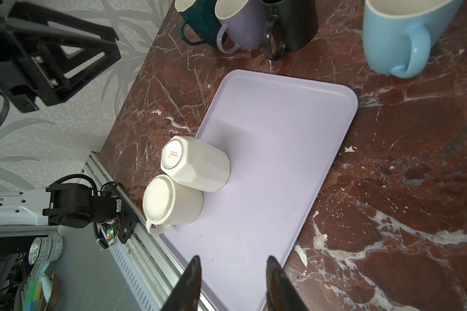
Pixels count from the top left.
1. Which direction should the purple mug located at 240,13 be pushed, away from the camera or toward the camera, so it ends up the same distance from the lens as the handle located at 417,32?
Toward the camera
2. If the purple mug located at 240,13 were mistakenly moved to exactly where the handle is, would it shift to the left or right?
Right
3. Which way should the gripper move sideways to bump into the black mug located at 292,23, right or left, from the camera's view?
Right
4. Were the wrist camera rolled upside down about its lens axis, would the purple mug located at 240,13 show up to the right or left of the handle?
Right
5. Seen from the wrist camera, should the robot steer its gripper left or right to retreat from the black mug located at 292,23?
Left
